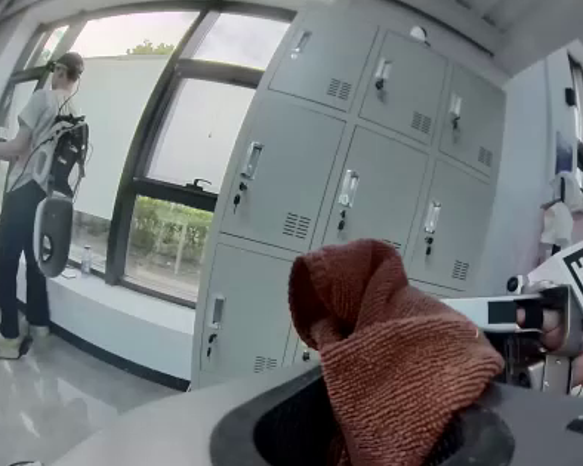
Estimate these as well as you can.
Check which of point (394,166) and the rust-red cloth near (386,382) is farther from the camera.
point (394,166)
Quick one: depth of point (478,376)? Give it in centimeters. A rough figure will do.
4
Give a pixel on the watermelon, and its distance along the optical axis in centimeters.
Not in the image.
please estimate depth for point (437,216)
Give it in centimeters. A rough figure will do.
63
